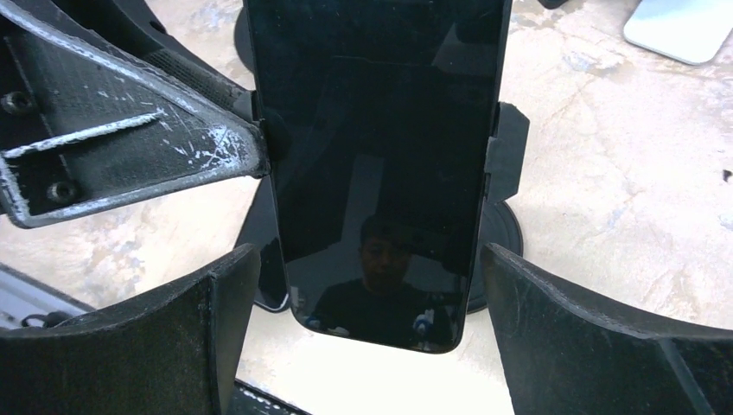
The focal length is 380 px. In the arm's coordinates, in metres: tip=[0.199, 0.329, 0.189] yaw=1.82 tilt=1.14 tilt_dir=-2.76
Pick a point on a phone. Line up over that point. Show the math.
Phone: at (378, 69)
Where the gripper would land: (369, 251)
Error right in the picture ≈ 0.019 m
Error up in the picture ≈ 0.044 m
Picture right, in the arm's axes = (cos(yaw), sin(yaw)) = (cos(1.82), sin(1.82)) = (-0.247, 0.969)
Picture up, in the arm's axes = (-sin(yaw), cos(yaw)) = (-0.969, -0.247)
Move = error right × picture right + error up × picture up = 0.019 × (-0.247, 0.969) + 0.044 × (-0.969, -0.247) = (-0.047, 0.008) m
Target = tip + move = (0.199, 0.329) + (-0.047, 0.008) = (0.152, 0.337) m
Length of the move = √((-0.047)² + 0.008²) = 0.048 m
Lined up already (within 0.02 m)? 0.048 ≥ 0.02, so no
